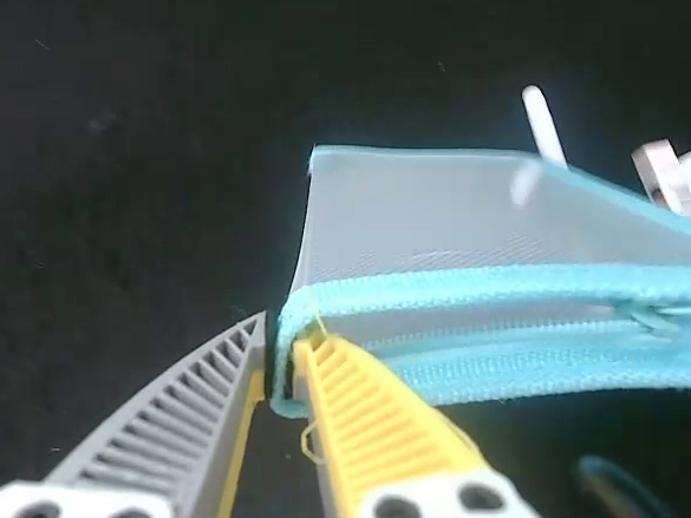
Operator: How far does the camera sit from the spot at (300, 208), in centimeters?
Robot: Depth: 34.8 cm.
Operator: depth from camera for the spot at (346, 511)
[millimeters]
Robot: Its depth is about 77 mm.
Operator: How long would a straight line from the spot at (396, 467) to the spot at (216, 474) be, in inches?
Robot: That's roughly 1.2 in.
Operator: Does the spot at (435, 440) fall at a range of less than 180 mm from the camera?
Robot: Yes
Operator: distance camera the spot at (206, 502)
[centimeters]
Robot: I'd say 8.3 cm.
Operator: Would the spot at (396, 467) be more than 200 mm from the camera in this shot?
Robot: No
